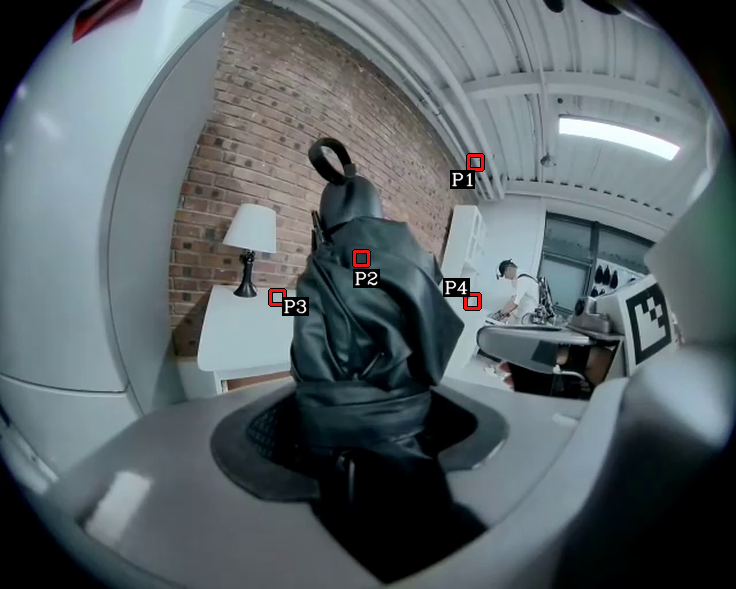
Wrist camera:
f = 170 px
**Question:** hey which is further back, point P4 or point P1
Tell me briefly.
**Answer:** Point P4, by depth.

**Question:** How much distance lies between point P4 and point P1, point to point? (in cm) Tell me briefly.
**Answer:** 206.0 cm

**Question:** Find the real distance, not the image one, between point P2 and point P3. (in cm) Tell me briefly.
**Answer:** It's about 77.0 cm.

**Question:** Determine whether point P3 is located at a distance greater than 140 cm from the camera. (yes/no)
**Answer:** no

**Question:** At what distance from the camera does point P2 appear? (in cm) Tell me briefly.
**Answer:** The camera is 8.4 cm from point P2.

